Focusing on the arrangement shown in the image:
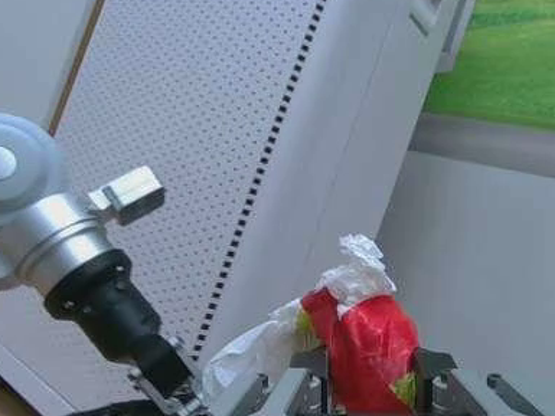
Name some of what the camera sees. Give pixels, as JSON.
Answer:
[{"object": "red-and-white scrap", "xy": [356, 326]}]

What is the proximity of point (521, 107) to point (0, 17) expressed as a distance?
110.7 cm

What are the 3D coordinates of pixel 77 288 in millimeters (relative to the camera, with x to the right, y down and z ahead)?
(-136, 56, 401)

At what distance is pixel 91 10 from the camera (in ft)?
3.583

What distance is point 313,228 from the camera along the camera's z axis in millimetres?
783

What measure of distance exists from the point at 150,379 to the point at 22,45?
1031mm

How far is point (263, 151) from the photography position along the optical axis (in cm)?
72.6

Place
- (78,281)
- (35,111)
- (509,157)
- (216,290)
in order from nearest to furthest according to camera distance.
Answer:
1. (78,281)
2. (216,290)
3. (509,157)
4. (35,111)

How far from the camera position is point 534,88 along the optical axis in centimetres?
101.7

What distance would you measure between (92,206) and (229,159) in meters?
0.340

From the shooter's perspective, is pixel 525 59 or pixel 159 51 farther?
pixel 525 59

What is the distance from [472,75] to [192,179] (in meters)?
0.635

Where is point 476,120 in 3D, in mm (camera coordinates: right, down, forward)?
(389, -173, 1078)

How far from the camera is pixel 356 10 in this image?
73.9cm

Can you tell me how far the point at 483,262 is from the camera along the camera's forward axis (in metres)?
0.999

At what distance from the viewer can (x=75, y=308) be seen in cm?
40.4

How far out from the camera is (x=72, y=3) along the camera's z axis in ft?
3.689

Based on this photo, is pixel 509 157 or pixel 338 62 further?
pixel 509 157
